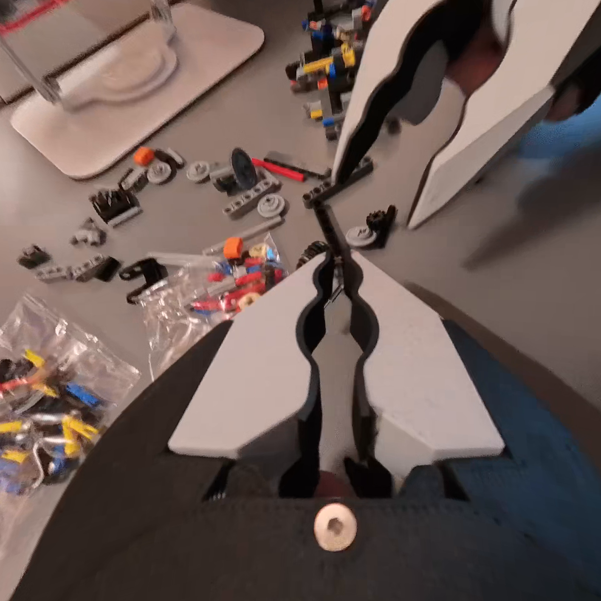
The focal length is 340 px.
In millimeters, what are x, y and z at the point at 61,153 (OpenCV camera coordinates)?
(-204, -129, 319)

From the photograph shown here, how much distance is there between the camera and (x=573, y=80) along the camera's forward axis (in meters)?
0.102

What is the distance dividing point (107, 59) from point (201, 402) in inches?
17.48

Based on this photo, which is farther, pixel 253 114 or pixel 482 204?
pixel 253 114

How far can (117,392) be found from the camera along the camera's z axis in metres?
0.198

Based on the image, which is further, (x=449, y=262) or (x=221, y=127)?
(x=221, y=127)

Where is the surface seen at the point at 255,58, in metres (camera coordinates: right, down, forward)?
(-0.040, -0.228, 0.322)

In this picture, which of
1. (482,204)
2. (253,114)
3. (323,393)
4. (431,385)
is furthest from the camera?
(253,114)

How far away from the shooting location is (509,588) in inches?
1.65

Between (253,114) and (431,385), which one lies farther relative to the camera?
(253,114)

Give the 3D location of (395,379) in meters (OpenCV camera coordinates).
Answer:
(0.022, 0.018, 0.076)

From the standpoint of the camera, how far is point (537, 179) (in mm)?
192

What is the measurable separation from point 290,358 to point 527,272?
155mm

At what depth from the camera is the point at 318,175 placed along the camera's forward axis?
232mm

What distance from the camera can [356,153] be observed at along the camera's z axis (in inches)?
5.95

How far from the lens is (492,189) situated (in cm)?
19.7

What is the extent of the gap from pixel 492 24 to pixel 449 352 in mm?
154

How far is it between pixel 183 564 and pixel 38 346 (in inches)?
8.86

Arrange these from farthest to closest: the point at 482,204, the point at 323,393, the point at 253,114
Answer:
the point at 253,114 > the point at 482,204 > the point at 323,393

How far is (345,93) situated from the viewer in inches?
10.31

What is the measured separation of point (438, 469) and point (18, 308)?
0.272 m

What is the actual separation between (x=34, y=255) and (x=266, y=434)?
27.0 cm

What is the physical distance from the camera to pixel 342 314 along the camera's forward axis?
189mm
